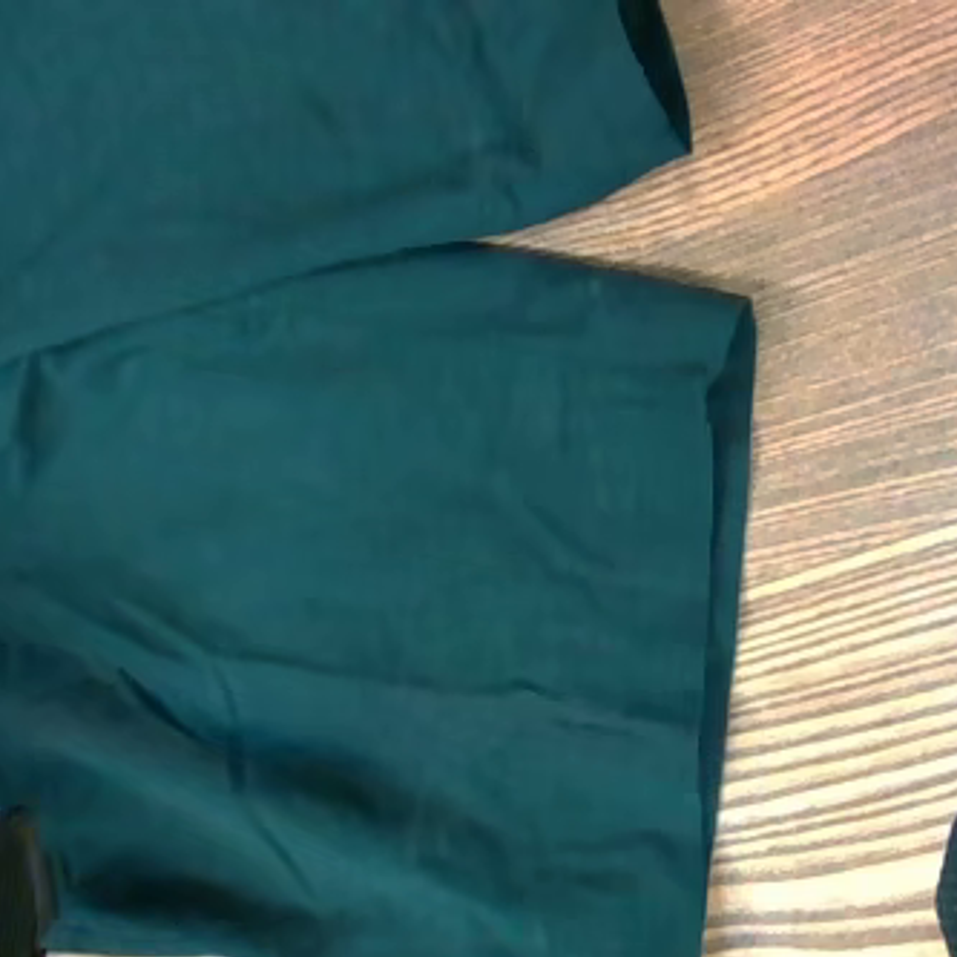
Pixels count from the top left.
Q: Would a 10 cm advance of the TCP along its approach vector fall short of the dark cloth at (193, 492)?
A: yes
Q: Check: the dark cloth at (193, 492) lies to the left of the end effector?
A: yes
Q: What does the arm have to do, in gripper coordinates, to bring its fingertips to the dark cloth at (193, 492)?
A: 12.6 cm to the left, 7.2 cm down, 26.0 cm forward
